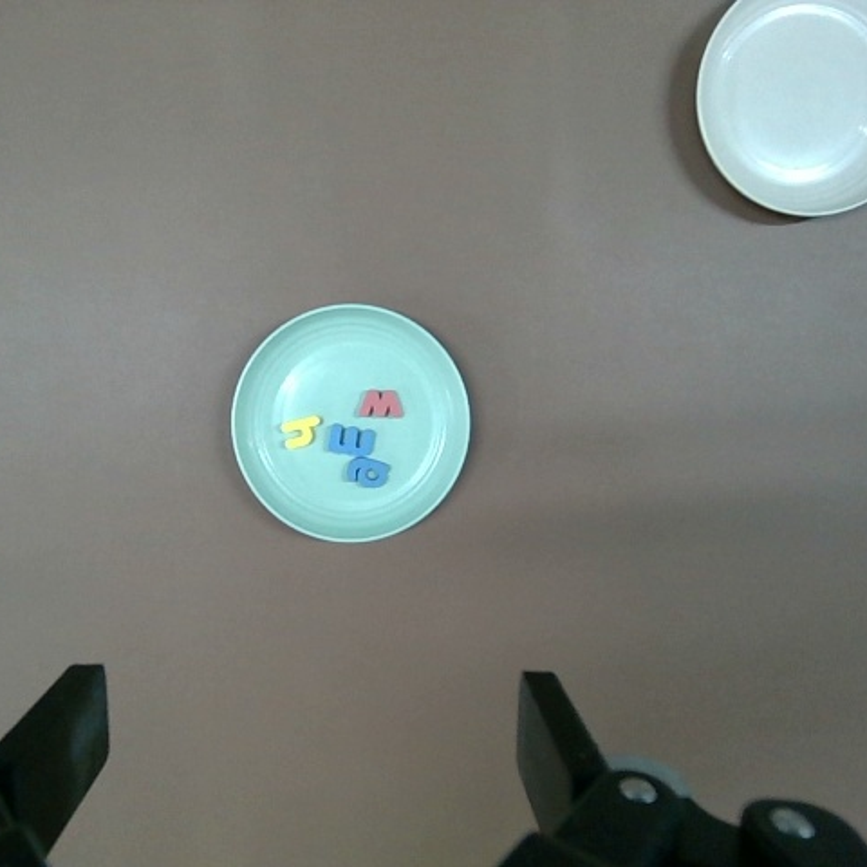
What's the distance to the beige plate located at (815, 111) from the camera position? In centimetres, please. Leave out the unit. 58.2
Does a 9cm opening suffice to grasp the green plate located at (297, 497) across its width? no
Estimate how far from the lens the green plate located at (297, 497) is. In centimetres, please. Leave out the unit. 60.8
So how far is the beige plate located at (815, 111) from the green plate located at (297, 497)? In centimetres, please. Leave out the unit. 54.5
